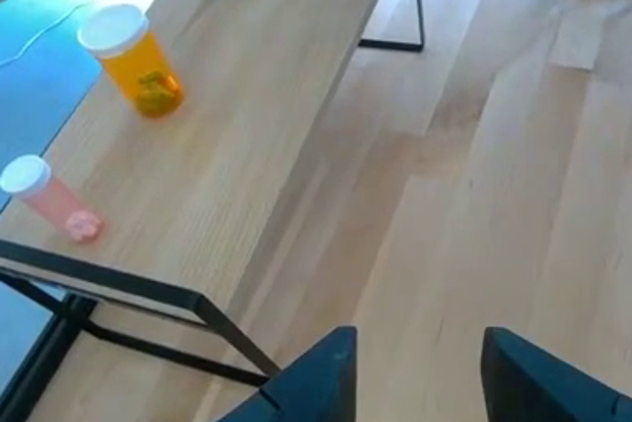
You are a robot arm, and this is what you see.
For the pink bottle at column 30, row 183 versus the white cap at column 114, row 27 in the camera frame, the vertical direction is down.
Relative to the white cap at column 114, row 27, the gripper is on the right.
